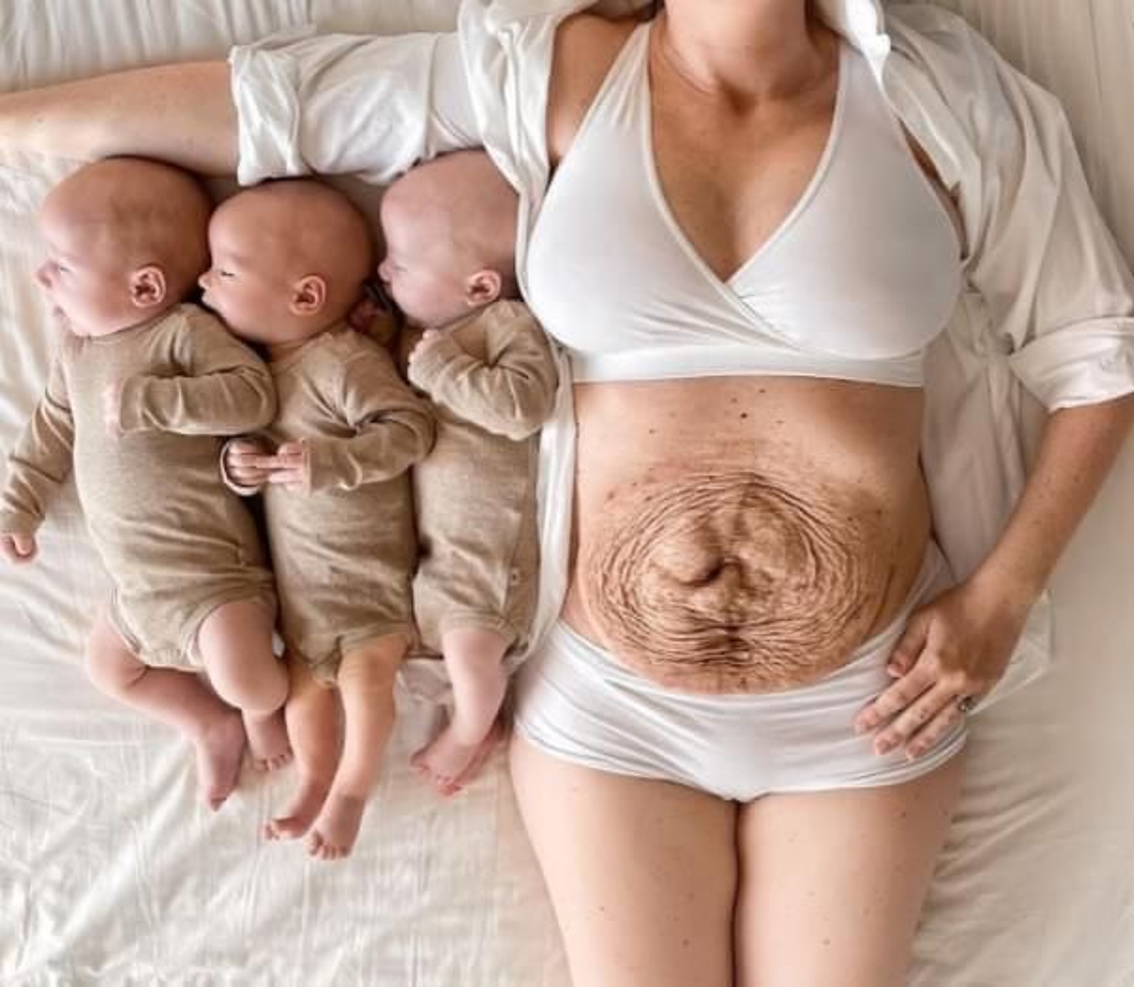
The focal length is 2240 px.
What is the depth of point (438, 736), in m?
1.829
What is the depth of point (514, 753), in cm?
182.2
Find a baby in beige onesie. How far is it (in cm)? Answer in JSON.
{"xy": [327, 485], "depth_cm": 171.0}
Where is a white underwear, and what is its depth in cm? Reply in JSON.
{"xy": [723, 727], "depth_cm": 174.2}
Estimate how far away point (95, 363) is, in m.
1.754
